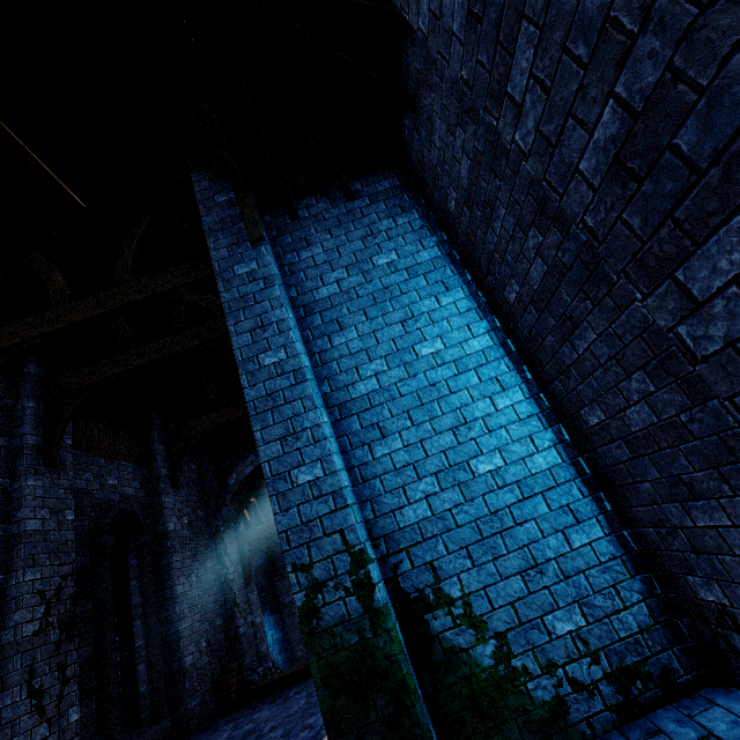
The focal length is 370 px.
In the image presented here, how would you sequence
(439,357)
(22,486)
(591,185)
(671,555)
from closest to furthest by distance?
(591,185) < (671,555) < (439,357) < (22,486)

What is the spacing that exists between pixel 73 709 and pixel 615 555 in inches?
310

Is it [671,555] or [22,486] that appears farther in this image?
[22,486]

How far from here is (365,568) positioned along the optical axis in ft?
11.6

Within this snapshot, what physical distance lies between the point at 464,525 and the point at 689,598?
6.31 feet

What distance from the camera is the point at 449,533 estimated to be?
3.84 meters

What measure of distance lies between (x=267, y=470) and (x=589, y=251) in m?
3.60

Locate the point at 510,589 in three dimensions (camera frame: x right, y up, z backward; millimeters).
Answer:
(1366, -2130, -3598)

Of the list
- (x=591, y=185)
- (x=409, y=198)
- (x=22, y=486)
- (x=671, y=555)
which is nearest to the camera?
(x=591, y=185)

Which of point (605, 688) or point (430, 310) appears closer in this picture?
point (605, 688)

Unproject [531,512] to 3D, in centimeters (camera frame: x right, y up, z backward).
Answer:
(168, -148, -385)

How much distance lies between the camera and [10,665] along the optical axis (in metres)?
5.14

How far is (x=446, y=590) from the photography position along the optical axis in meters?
3.64

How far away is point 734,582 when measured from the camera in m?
2.65

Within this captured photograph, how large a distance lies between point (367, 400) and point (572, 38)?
3.51 m

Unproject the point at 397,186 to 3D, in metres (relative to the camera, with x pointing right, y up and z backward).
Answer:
(0.43, 2.90, -5.86)

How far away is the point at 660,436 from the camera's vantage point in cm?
282

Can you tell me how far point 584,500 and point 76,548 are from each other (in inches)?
339

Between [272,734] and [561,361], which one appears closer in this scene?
[561,361]

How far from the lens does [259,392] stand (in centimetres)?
435

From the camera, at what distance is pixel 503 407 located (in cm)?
430

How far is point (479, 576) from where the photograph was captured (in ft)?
12.0

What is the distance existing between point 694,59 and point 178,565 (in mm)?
11598
